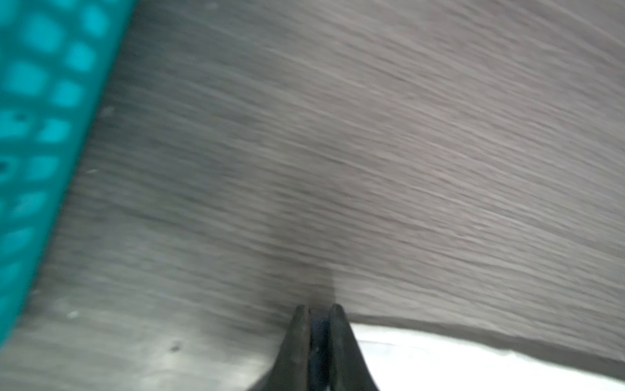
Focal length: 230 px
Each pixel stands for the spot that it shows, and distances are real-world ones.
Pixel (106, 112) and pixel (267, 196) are 64 millimetres apart.
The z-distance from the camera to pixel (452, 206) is 103 millimetres.
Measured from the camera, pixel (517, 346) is 110 millimetres away.
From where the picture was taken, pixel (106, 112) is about 83 millimetres away.
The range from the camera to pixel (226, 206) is 90 millimetres.
